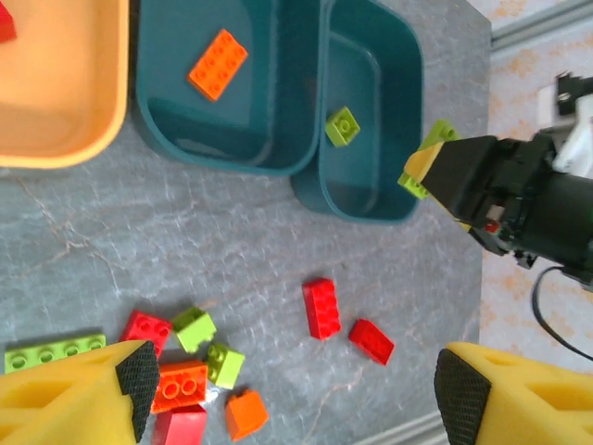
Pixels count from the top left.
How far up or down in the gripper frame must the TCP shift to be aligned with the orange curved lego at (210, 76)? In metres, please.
up by 0.048m
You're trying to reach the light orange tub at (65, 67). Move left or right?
left
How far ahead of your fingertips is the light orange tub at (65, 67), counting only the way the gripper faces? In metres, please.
0.228m
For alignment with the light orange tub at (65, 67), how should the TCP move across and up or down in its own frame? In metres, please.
left by 0.178m and up by 0.059m
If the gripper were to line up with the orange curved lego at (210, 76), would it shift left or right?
left
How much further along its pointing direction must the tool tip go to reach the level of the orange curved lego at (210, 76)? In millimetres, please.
292mm
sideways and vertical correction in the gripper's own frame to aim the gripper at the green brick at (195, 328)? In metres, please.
left by 0.086m and down by 0.143m
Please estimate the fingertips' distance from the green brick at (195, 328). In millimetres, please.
238mm
